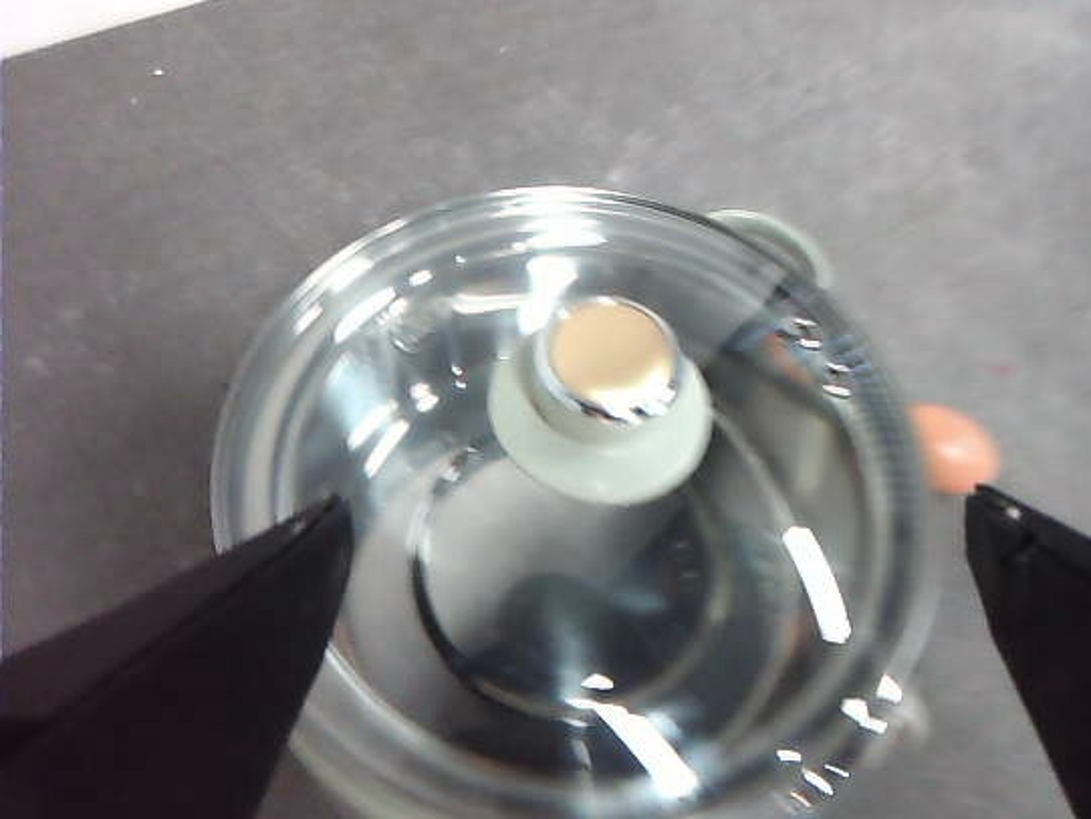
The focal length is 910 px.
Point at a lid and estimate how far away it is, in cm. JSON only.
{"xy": [616, 450], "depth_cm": 27.3}
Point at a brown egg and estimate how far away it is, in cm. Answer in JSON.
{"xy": [960, 454], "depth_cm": 46.5}
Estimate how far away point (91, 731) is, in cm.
8.0
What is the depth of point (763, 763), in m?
0.270
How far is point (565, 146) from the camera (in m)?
0.595
